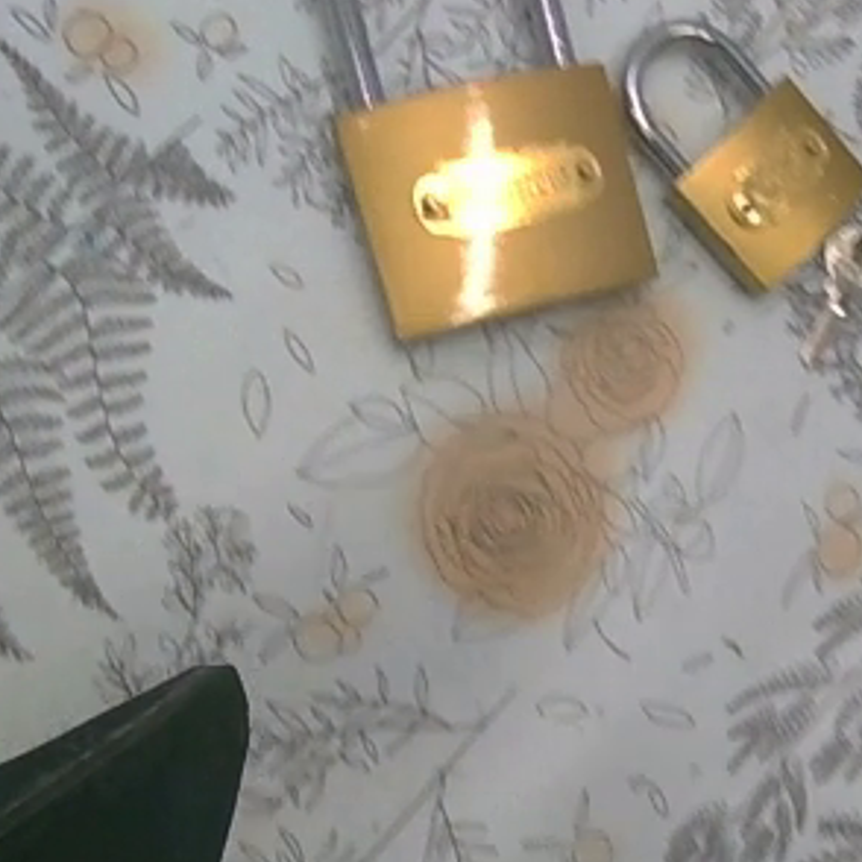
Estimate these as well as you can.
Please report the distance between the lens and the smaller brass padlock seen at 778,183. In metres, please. 0.246 metres
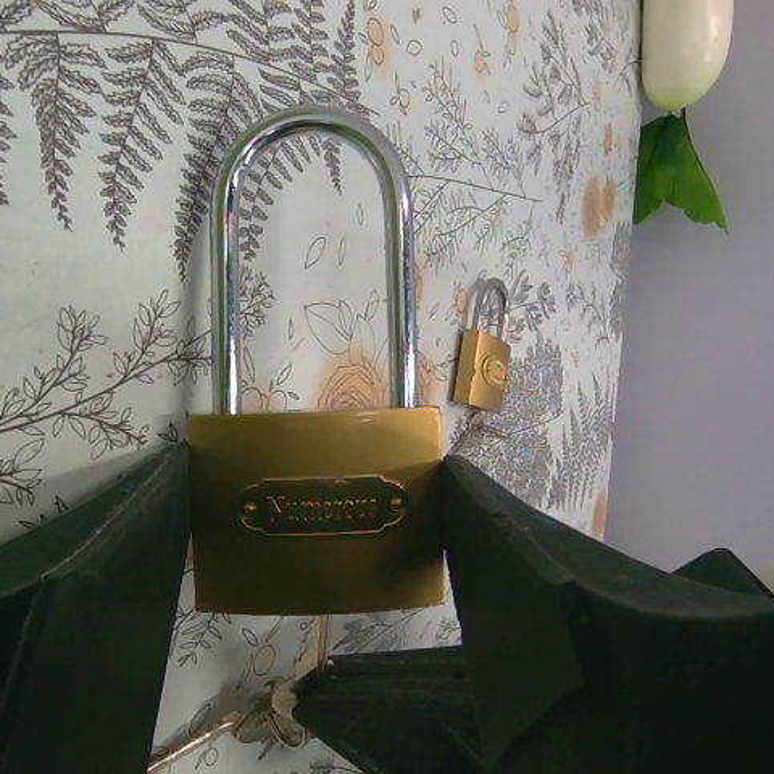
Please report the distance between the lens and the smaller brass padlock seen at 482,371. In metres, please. 0.262 metres
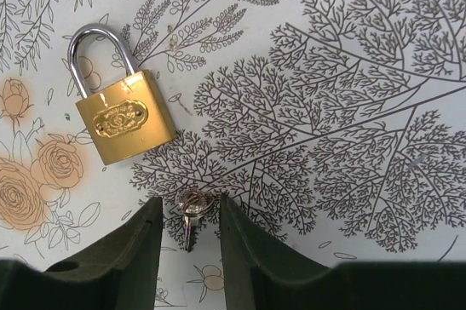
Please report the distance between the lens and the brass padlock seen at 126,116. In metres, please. 0.139 metres
